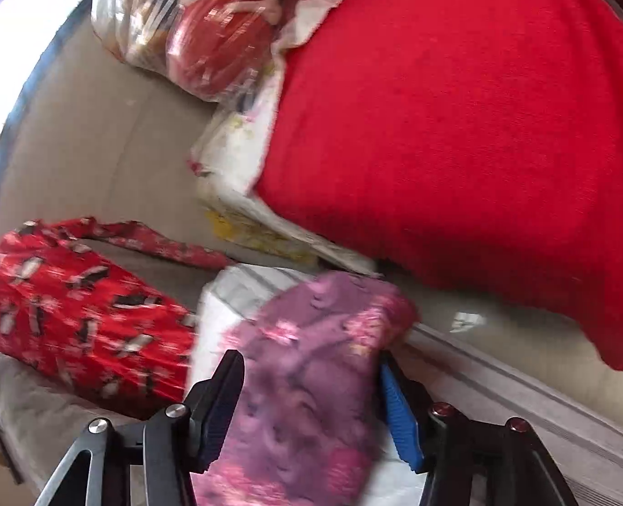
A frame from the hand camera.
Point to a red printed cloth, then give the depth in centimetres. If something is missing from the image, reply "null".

(80, 308), 22 cm

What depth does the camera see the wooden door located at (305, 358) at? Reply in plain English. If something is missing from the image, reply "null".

null

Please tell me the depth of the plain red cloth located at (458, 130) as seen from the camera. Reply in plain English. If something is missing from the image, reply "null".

It's roughly 10 cm from the lens.

